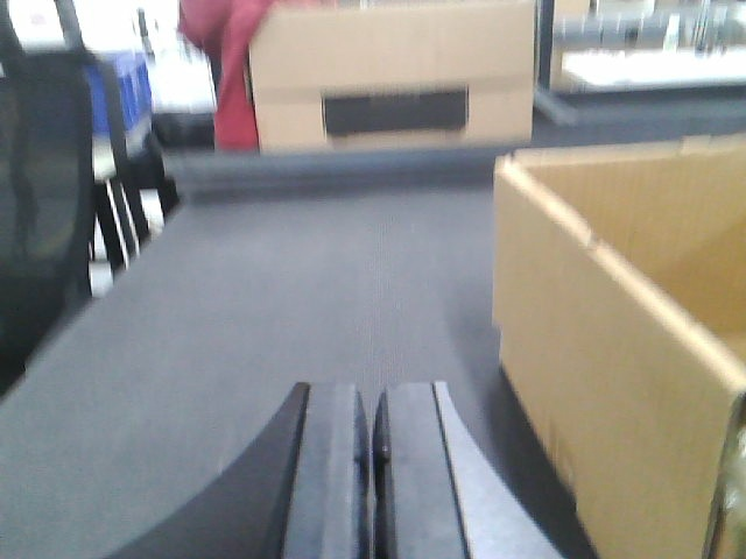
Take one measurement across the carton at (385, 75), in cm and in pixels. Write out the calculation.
True span ≈ 44.2 cm
Edges: (252, 79), (532, 71)
Apparent span = sqrt((532 - 252)^2 + (79 - 71)^2) = 280 px
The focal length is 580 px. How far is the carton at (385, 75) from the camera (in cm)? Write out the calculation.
Depth = focal length * true span / apparent span = 580 * 44.2 / 280 = 91.6 cm
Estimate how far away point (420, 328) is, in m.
0.593
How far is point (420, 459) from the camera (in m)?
0.083
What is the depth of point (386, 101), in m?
0.919
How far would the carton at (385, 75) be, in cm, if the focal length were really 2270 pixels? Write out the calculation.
Depth = focal length * true span / apparent span = 2270 * 44.2 / 280 = 358.3 cm
